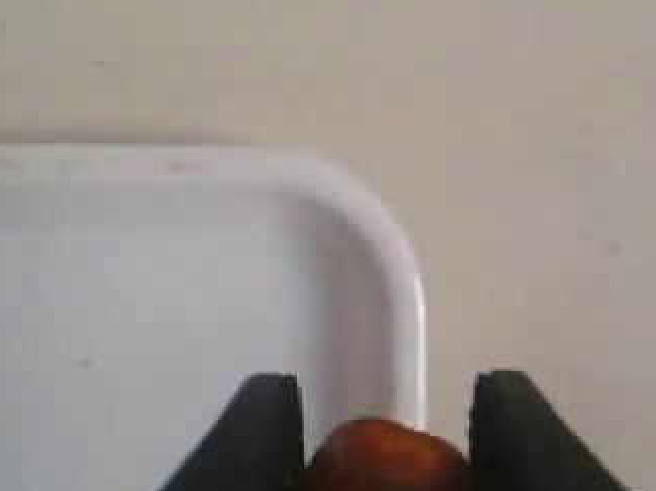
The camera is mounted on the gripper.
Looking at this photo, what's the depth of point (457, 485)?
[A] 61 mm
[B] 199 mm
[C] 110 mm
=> C
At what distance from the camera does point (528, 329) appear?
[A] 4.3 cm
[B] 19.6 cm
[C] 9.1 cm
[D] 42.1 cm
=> B
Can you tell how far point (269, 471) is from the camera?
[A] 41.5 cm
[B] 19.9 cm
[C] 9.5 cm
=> C
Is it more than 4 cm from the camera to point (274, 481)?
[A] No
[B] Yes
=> B
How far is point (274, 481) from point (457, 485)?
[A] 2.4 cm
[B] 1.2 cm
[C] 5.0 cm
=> A
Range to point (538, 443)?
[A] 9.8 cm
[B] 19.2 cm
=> A
